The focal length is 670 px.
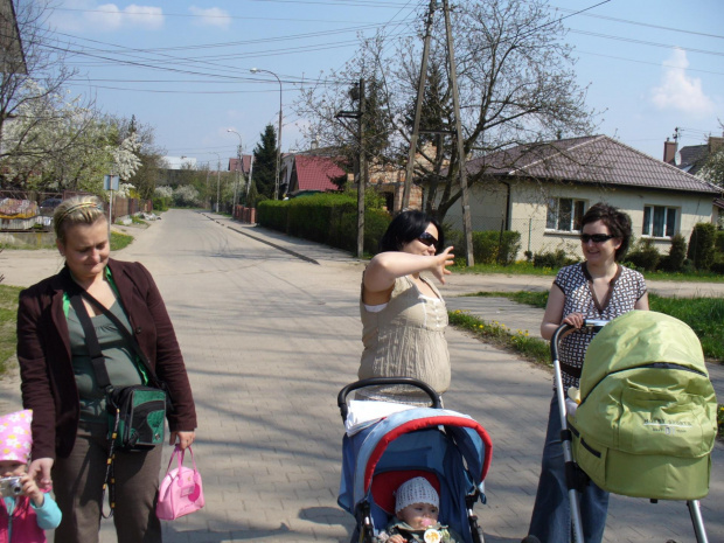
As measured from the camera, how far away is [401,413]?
8.87ft

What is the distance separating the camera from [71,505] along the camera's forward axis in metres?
2.62

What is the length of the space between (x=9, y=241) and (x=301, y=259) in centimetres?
1068

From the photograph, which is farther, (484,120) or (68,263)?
(484,120)

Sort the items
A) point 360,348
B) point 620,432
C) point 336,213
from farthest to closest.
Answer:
1. point 336,213
2. point 360,348
3. point 620,432

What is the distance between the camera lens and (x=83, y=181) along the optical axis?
1412 inches

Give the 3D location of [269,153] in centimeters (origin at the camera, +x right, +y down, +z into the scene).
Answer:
(-1064, -1352, 7669)

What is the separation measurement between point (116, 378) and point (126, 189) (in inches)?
1982

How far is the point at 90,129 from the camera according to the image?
32875mm

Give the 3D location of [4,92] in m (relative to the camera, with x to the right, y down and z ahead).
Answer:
(-8.41, -4.20, 15.71)

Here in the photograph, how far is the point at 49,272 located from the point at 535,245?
58.5 ft

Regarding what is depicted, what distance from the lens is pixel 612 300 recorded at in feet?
11.4

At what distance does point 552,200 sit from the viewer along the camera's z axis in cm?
2486

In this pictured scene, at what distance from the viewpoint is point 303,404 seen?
20.8 feet

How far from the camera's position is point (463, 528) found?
2834mm

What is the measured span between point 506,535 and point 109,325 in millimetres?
2572

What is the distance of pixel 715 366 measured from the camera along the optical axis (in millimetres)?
8352

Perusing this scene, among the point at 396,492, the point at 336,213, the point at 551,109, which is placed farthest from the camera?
the point at 336,213

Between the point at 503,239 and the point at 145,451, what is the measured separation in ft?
73.9

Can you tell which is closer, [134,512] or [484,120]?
[134,512]

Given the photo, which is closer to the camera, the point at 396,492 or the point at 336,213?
the point at 396,492

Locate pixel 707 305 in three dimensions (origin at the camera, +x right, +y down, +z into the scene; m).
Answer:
(6.01, 0.59, 11.65)

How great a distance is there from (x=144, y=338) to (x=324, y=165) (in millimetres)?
24684
